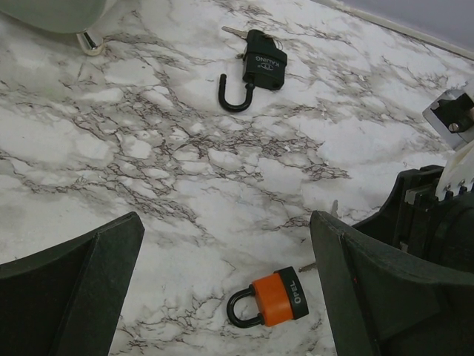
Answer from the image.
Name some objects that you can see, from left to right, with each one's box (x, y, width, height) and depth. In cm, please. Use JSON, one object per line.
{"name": "black padlock", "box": [218, 30, 69, 82], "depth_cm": 36.3}
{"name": "metal key", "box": [221, 26, 27, 14], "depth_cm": 40.9}
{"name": "orange padlock", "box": [227, 267, 82, 62], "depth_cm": 26.3}

